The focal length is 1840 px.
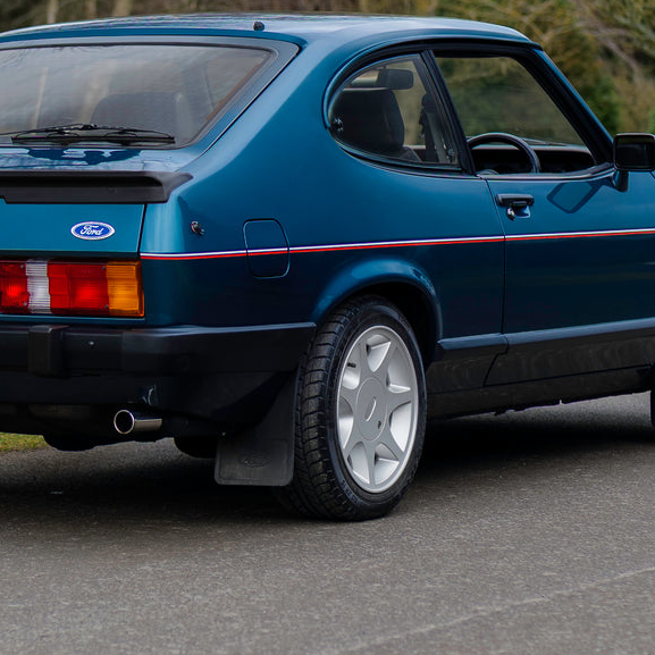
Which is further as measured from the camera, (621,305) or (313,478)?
(621,305)

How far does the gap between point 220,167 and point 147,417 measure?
747 mm

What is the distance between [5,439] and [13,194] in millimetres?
2558

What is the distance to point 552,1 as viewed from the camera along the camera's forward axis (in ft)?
89.8

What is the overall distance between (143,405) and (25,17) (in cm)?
3648

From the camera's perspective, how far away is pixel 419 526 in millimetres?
5843

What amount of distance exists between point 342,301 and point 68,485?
1499 millimetres

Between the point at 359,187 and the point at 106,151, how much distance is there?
85 centimetres

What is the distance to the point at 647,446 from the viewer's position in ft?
25.3

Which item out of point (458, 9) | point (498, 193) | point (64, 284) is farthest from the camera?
point (458, 9)

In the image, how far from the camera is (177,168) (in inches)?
205

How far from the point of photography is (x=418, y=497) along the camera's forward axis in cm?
637

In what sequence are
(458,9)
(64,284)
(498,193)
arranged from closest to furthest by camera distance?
(64,284) < (498,193) < (458,9)

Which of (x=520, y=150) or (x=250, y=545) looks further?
(x=520, y=150)

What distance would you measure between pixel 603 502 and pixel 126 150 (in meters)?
2.11

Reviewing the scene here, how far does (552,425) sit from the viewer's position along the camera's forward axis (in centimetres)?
836

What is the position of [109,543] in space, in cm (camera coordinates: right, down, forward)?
(-66, 65, 557)

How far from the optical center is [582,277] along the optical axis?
684 centimetres

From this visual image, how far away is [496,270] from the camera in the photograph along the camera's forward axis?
20.9ft

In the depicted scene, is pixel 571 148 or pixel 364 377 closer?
pixel 364 377

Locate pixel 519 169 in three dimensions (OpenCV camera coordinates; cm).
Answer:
(71, -59, 683)

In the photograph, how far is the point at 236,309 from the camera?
527 centimetres

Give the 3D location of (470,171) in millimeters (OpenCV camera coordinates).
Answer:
(499, -543, 6417)
